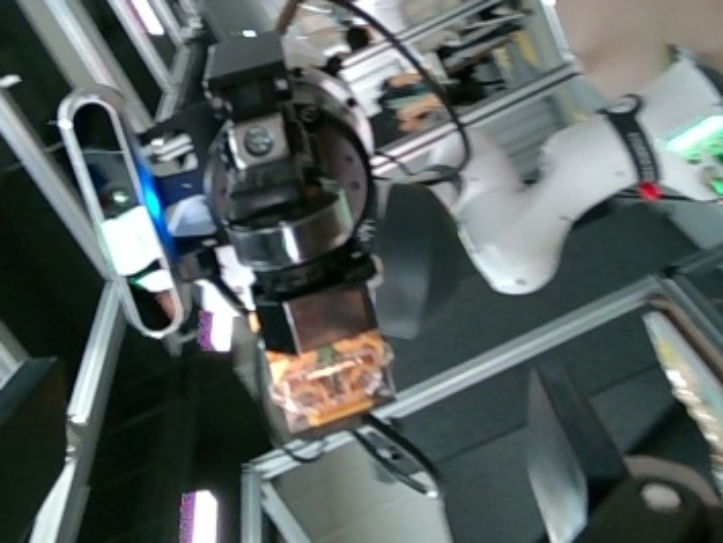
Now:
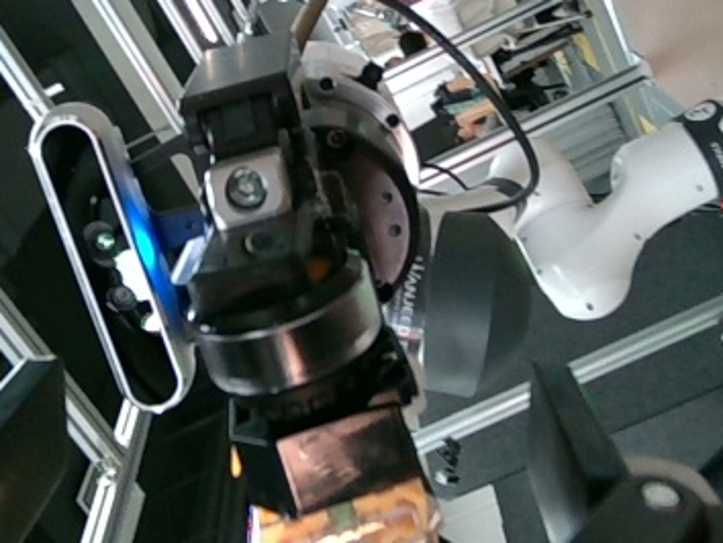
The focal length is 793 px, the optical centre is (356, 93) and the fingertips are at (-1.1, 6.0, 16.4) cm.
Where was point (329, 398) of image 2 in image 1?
[319, 274]
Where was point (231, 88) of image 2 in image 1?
[244, 72]
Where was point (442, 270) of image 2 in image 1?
[389, 232]
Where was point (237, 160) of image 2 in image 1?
[251, 121]
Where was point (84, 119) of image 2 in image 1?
[105, 98]
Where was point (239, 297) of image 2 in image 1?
[260, 207]
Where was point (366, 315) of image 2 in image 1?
[341, 223]
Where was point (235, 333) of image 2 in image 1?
[257, 229]
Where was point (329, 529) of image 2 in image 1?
[318, 364]
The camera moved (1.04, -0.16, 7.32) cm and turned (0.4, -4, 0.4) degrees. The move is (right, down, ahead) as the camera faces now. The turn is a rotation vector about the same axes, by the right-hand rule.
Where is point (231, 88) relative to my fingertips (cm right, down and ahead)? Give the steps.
Match in image 1: (244, 72)
Lens distortion: small
Without the rotation = (244, 72) rotated by (-0.4, 4, -0.4) degrees = (300, 78)
Shift in x = 300 - 231 = 69 px
Pixels from centre = 300 - 356 = -56 px
Depth = (focal length * move right - pixels from centre * move ahead) / shift = (793 * 1.04 - (-56) * 7.32) / 69 = (824.72 - (-409.92)) / 69 = 1234.64 / 69 = 17.9 cm
Right of the camera = (x - centre x) * depth / focal length = (231 - 356) * 17.9 / 793 = -2.8 cm
Down from the camera = (y - centre y) * depth / focal length = (88 - 93) * 17.9 / 793 = -0.1 cm
From the fingertips = (right, down, depth) - fingertips = (-2.8, -0.1, 17.9) - (-1.1, 6.0, 16.4) = (-1.7, -6.1, 1.5) cm
Between the fingers? no
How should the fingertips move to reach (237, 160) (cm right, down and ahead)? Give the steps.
Match in image 1: (251, 121)
Lens distortion: small
Without the rotation = (251, 121) rotated by (-0.4, 4, -0.4) degrees = (307, 127)
Shift in x = 307 - 237 = 70 px
Pixels from centre = 307 - 356 = -49 px
Depth = (focal length * move right - pixels from centre * move ahead) / shift = (793 * 1.04 - (-49) * 7.32) / 70 = (824.72 - (-358.68)) / 70 = 1183.4 / 70 = 16.9 cm
Right of the camera = (x - centre x) * depth / focal length = (237 - 356) * 16.9 / 793 = -2.5 cm
Down from the camera = (y - centre y) * depth / focal length = (160 - 93) * 16.9 / 793 = 1.4 cm
From the fingertips = (right, down, depth) - fingertips = (-2.5, 1.4, 16.9) - (-1.1, 6.0, 16.4) = (-1.4, -4.6, 0.5) cm
Between the fingers? no
